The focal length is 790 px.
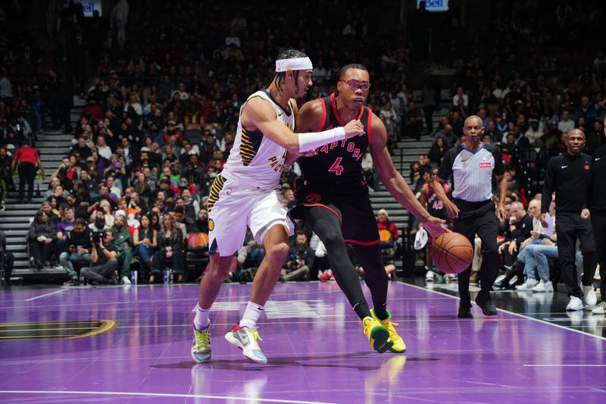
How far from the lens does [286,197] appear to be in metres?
15.5

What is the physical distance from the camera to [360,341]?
6.26 m

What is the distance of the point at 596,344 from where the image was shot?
5891 millimetres

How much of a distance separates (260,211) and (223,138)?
47.5 feet

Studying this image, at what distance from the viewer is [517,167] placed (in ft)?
53.5

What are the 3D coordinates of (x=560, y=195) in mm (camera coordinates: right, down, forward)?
(2835, -67, 8703)

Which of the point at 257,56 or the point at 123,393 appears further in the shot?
the point at 257,56

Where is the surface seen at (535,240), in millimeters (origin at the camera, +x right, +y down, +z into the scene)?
(3372, 559, 11461)

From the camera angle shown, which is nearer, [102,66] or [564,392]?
[564,392]

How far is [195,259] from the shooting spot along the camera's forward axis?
15188mm

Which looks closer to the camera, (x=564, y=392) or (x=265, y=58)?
(x=564, y=392)

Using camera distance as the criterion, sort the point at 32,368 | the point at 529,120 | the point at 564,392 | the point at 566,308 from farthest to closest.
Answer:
the point at 529,120
the point at 566,308
the point at 32,368
the point at 564,392

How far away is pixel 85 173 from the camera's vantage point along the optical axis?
1742 centimetres

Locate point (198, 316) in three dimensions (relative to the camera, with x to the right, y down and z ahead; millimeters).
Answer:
(-724, 789, 5461)

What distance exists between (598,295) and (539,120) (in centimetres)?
968

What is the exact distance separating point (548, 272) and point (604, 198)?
367cm

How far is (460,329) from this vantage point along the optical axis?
272 inches

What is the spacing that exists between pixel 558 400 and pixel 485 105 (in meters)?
16.0

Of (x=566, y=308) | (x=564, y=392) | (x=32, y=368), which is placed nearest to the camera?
(x=564, y=392)

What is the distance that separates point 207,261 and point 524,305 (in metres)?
7.52

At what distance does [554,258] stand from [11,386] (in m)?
8.30

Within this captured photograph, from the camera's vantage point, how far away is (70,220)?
1606cm

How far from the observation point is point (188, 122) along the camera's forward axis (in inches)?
798
